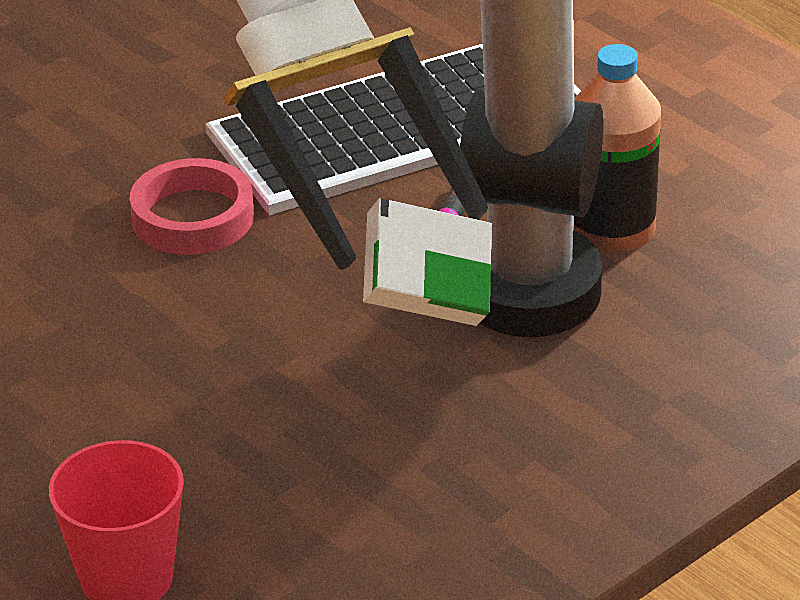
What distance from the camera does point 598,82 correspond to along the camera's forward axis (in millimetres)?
2026

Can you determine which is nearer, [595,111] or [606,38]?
[595,111]

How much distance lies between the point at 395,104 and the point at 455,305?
639 mm

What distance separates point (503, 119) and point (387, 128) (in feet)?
1.006

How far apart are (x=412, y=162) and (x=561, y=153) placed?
27.3cm

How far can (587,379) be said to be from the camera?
1.971 metres

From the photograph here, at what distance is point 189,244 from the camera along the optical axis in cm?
209.4

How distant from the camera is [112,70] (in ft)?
7.577

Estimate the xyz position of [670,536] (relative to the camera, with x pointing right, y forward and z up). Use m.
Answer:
(0.187, 1.838, -0.163)

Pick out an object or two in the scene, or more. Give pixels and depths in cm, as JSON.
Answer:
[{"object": "box", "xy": [427, 262], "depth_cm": 161.8}, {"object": "bottle", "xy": [623, 155], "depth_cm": 203.3}]

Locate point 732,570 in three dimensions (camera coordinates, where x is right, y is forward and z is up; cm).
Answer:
(37.5, 300.3, -30.5)

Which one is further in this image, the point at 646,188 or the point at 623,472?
the point at 646,188

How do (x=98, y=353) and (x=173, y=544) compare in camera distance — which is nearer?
(x=173, y=544)

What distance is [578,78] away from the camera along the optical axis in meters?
2.286

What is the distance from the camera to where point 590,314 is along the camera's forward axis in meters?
2.023

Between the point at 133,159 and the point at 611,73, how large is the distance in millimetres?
430

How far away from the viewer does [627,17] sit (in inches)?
92.93

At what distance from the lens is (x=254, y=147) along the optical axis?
2.184 meters
